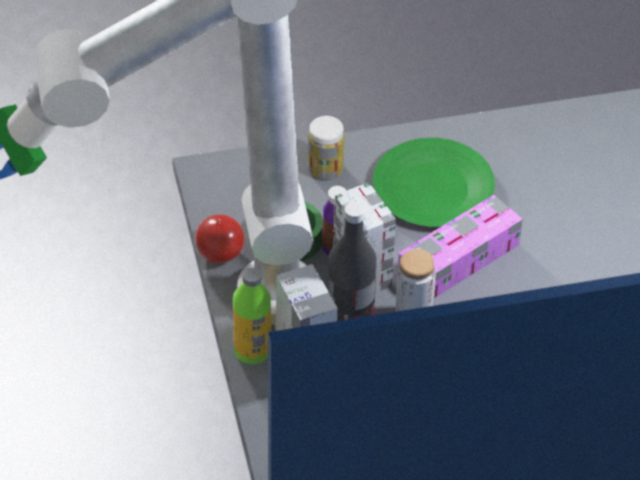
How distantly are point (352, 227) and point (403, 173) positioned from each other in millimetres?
469

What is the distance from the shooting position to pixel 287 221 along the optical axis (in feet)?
13.195

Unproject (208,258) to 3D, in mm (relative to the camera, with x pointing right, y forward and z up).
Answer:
(-186, 4246, -31)

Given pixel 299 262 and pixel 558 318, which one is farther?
pixel 299 262

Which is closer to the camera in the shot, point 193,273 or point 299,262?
point 299,262

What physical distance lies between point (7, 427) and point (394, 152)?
1.218 meters

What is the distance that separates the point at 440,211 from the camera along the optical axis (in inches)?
171.57

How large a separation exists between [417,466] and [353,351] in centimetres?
31.0

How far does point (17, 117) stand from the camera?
377.9 cm

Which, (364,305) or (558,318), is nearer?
(558,318)

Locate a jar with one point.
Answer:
[326, 147]

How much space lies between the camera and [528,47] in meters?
5.978

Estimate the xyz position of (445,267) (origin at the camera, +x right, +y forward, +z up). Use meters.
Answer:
(0.207, 4.194, -0.045)

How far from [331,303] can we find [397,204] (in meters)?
0.413

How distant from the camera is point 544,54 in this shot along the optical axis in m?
5.963

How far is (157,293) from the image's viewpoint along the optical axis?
5453 mm

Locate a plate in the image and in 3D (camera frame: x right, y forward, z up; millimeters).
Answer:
(432,180), at (195, 4406, 103)

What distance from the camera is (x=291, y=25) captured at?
6.015 meters

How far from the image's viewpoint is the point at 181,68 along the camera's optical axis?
232.79 inches
